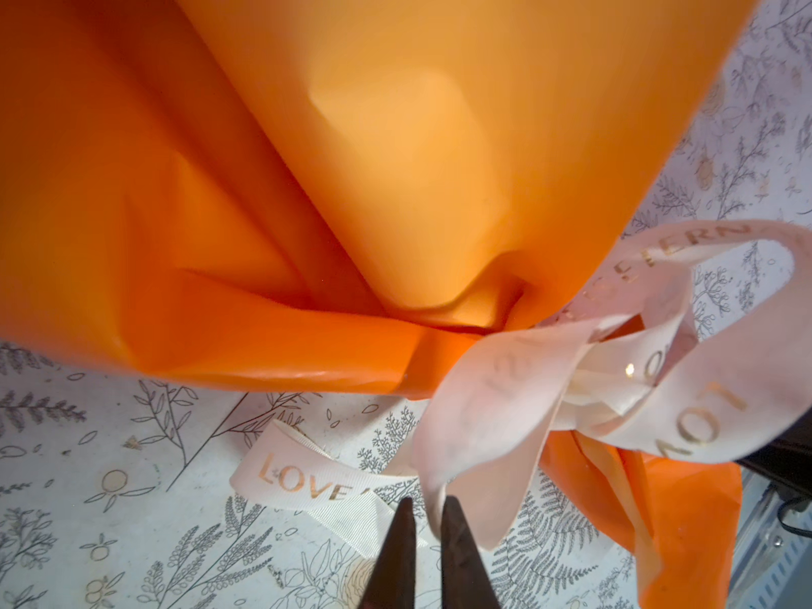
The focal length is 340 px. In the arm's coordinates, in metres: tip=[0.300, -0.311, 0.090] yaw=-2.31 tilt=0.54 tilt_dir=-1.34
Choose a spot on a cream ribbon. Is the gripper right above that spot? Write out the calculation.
Cream ribbon: pixel (652, 392)
Going straight down, the gripper lands at: (373, 424)
Error right in the picture ~ 0.061 m
Error up in the picture ~ 0.031 m
Picture right, in the arm's axes = (cos(yaw), sin(yaw)) = (cos(-2.31), sin(-2.31)) = (-0.674, -0.739)
Picture up, in the arm's axes = (-sin(yaw), cos(yaw)) = (0.739, -0.674)
Move = error right * picture right + error up * picture up = 0.061 * (-0.674, -0.739) + 0.031 * (0.739, -0.674) = (-0.018, -0.066) m
Target = tip + move = (0.300, -0.311) + (-0.018, -0.066) = (0.282, -0.377) m
Distance to move = sqrt((-0.018)**2 + (-0.066)**2) = 0.068 m
Lined up (within 0.02 m)? 0.068 >= 0.02, so no
